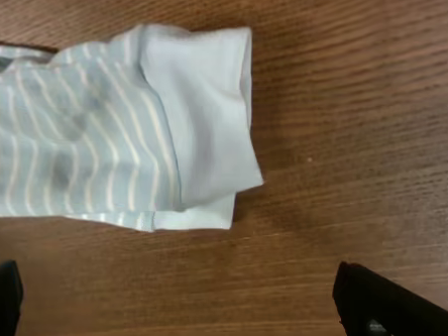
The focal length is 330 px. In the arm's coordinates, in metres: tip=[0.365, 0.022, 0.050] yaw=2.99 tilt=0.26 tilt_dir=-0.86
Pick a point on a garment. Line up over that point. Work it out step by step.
Garment: pixel (93, 132)
Where the gripper would land: (209, 203)
Offset right in the image ≈ -0.055 m
Offset up in the image ≈ 0.030 m
Image right, in the arm's axes = (cos(yaw), sin(yaw)) = (cos(2.99), sin(2.99)) = (-0.989, 0.151)
Image up, in the arm's axes = (-sin(yaw), cos(yaw)) = (-0.151, -0.989)
Move = offset right × image right + offset up × image up = -0.055 × (-0.989, 0.151) + 0.030 × (-0.151, -0.989) = (0.050, -0.038) m
Goal = tip + move = (0.365, 0.022) + (0.050, -0.038) = (0.415, -0.016) m
Distance to move = √(0.050² + (-0.038)²) = 0.063 m
Lined up before moving (within 0.02 m)? 0.063 ≥ 0.02, so no
